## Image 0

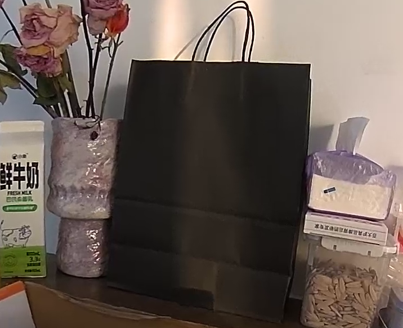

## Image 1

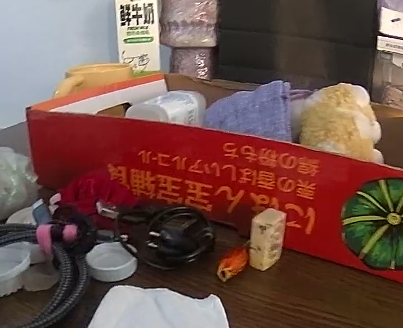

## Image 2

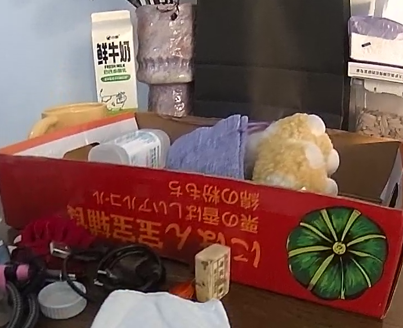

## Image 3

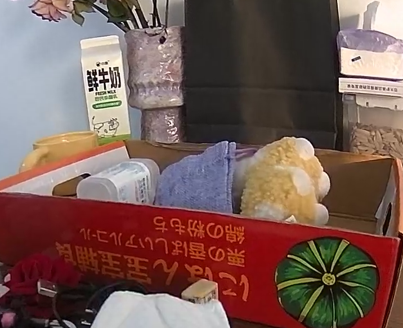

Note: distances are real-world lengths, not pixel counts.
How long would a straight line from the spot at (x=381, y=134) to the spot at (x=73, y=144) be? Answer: 446 millimeters
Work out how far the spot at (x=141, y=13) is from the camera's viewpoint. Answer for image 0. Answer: 692 millimeters
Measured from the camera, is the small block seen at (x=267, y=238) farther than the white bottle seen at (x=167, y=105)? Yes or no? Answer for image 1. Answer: no
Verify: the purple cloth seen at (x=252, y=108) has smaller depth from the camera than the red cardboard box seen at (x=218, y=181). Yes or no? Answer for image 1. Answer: no
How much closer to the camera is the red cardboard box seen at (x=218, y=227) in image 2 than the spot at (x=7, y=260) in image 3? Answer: 81 millimeters
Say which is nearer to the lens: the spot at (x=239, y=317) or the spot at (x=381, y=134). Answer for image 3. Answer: the spot at (x=239, y=317)
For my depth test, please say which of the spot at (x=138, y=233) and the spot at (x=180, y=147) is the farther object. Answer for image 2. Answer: the spot at (x=180, y=147)
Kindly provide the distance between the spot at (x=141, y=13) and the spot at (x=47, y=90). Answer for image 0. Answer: 215 millimeters
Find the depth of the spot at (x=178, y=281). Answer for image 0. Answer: 555 millimeters
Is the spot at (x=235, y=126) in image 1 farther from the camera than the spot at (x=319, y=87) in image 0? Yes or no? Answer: no
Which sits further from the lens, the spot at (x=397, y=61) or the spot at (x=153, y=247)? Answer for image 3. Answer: the spot at (x=397, y=61)
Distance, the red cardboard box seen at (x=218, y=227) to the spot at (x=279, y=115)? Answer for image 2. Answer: 455 millimeters
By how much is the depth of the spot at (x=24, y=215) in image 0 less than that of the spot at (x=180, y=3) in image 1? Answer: 136 millimeters
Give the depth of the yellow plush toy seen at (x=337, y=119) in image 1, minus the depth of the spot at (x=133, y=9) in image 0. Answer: -412 millimeters
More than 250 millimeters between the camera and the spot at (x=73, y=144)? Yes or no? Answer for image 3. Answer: yes
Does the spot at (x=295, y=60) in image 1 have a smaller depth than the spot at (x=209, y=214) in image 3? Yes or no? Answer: no
